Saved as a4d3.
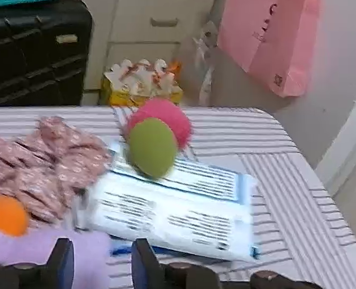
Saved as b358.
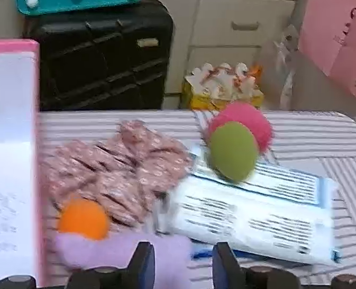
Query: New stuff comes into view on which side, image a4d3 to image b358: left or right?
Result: left
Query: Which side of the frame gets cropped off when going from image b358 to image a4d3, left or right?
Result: left
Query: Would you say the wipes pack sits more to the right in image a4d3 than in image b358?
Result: no
